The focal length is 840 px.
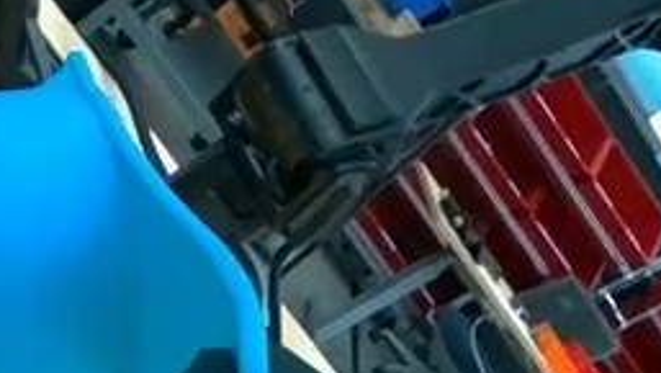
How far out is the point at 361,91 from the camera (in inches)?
16.52

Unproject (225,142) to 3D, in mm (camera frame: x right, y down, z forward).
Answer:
(-57, -23, 440)

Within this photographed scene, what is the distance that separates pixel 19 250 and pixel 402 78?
0.318 m

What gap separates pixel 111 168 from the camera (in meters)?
0.140

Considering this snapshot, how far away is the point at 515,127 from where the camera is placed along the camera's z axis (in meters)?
4.124

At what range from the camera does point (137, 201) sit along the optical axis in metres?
0.136

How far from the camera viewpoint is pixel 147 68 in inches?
119.63

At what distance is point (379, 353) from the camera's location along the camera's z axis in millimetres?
3830

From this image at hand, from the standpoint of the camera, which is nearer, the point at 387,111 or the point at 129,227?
the point at 129,227

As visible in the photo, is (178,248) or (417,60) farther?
(417,60)

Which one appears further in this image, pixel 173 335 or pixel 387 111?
pixel 387 111

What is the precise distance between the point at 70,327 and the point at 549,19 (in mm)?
390

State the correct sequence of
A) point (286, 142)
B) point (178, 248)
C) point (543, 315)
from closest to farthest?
point (178, 248), point (286, 142), point (543, 315)

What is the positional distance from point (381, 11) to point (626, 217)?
217.8 cm

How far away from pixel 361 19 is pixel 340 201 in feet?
6.895

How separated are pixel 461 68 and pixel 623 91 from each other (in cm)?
395.0

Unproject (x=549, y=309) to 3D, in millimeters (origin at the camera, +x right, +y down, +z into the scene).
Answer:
(900, 534, 3776)

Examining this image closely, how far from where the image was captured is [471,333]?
3560mm

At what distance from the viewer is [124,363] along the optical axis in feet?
0.445

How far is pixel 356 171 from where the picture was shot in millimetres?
422

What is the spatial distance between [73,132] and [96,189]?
1.2 centimetres

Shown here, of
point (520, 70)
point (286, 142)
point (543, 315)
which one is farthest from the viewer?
point (543, 315)

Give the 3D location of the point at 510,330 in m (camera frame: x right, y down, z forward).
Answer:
(0.615, 0.516, 3.109)
